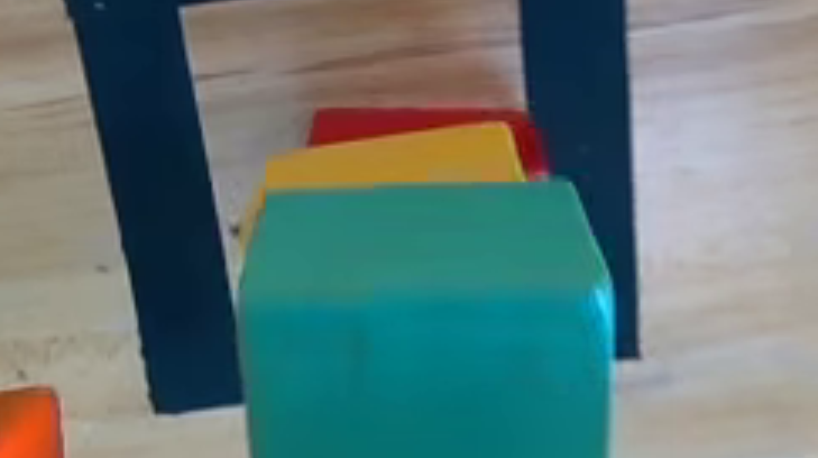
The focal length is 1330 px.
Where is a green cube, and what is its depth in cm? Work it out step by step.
Pixel: (422, 324)
Endpoints: (245, 401), (612, 387)
Apparent size = sqrt((612 - 245)^2 + (401 - 387)^2) = 367 px
True size ≈ 3.9 cm
Depth = focal length * true size / apparent size = 1330 * 3.9 / 367 = 14.1 cm
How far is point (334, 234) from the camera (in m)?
0.153
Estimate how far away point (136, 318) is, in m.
0.269
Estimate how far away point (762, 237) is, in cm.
26.1
